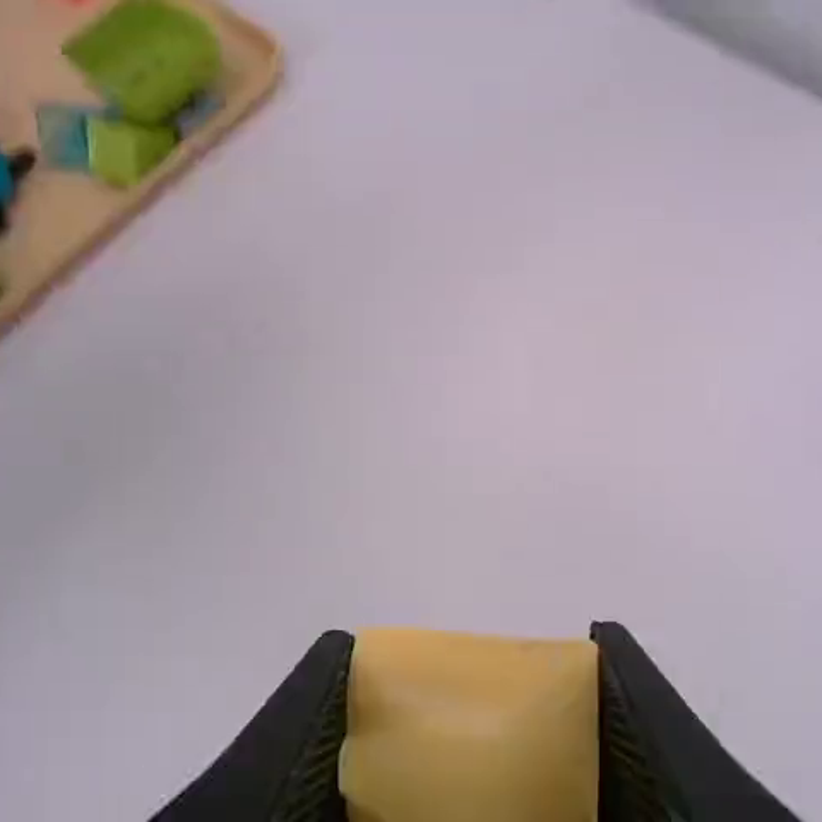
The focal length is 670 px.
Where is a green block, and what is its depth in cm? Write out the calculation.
Pixel: (124, 149)
Edges: (90, 150), (163, 157)
Apparent size = √((163 − 90)² + (157 − 150)²) = 73 px
True size ≈ 3.8 cm
Distance = focal length × true size / apparent size = 670 × 3.8 / 73 = 34.9 cm
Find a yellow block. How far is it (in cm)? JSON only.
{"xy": [470, 728], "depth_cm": 8.3}
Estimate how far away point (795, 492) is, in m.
0.296
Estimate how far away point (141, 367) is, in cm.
34.7
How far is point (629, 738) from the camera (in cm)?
6.8
